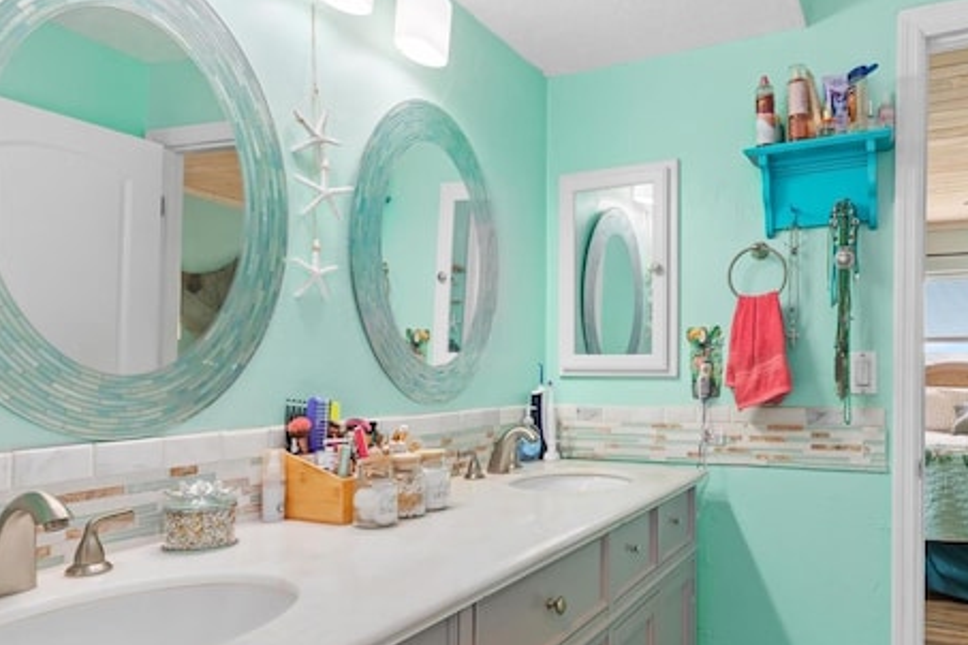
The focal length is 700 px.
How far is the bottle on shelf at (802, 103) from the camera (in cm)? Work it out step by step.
Endpoints: (802, 65), (801, 139)
Physical size ≈ 20.9 cm
Size in pixels = sqrt((802 - 801)^2 + (139 - 65)^2) = 74 px
Depth = focal length * physical size / size in pixels = 700 * 20.9 / 74 = 197.7 cm
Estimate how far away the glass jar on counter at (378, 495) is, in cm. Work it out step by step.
Endpoints: (376, 453), (376, 528)
Physical size ≈ 14.0 cm
Size in pixels = 528 - 453 = 75 px
Depth = focal length * physical size / size in pixels = 700 * 14.0 / 75 = 130.7 cm
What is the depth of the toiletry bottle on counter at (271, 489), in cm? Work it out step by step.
Endpoints: (273, 448), (272, 522)
Physical size ≈ 14.1 cm
Size in pixels = sqrt((273 - 272)^2 + (522 - 448)^2) = 74 px
Depth = focal length * physical size / size in pixels = 700 * 14.1 / 74 = 133.4 cm
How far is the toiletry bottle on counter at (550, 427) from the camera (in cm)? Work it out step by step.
Endpoints: (547, 383), (551, 461)
Physical size ≈ 25.9 cm
Size in pixels = sqrt((551 - 547)^2 + (461 - 383)^2) = 78 px
Depth = focal length * physical size / size in pixels = 700 * 25.9 / 78 = 232.4 cm
